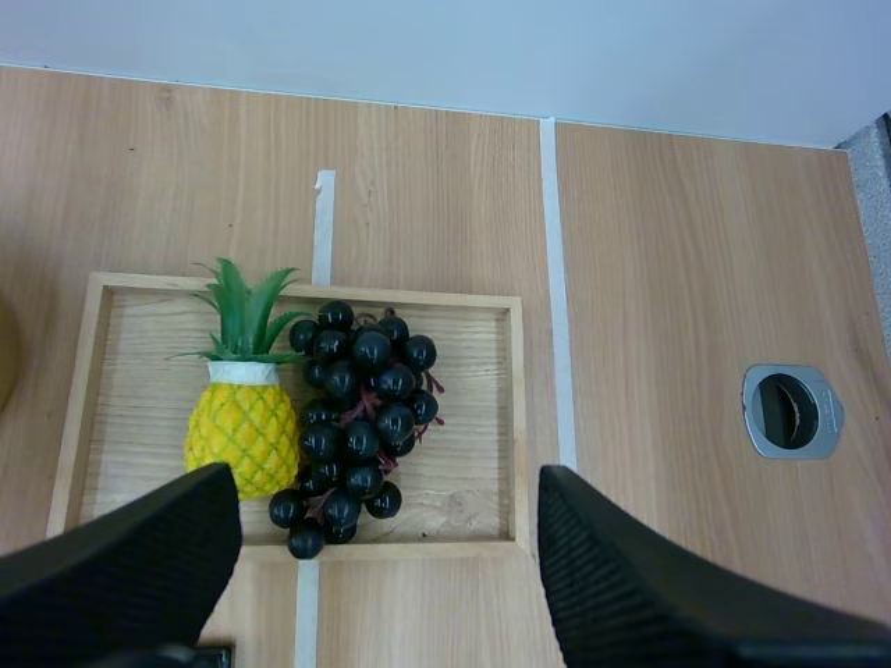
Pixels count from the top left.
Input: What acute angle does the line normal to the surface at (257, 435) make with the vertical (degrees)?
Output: roughly 24°
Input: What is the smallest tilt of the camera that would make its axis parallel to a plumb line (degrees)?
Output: roughly 16°
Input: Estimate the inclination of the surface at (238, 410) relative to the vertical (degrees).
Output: roughly 75°
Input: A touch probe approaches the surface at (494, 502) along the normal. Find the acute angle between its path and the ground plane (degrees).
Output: roughly 89°
